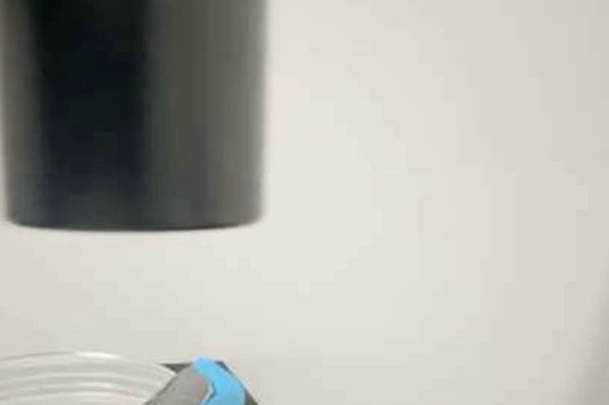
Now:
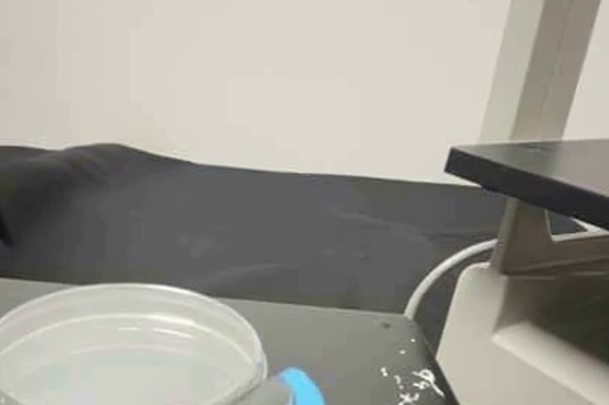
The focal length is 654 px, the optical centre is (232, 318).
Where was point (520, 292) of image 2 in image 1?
out of view
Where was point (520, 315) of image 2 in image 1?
out of view
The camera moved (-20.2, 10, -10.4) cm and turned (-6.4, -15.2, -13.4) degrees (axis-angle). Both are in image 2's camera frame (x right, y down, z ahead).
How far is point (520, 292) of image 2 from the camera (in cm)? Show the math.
Match in image 1: out of view, so can't triangulate
Estimated depth ≈ 34.7 cm
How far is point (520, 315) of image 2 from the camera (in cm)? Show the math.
Match in image 1: out of view, so can't triangulate
Estimated depth ≈ 34.9 cm
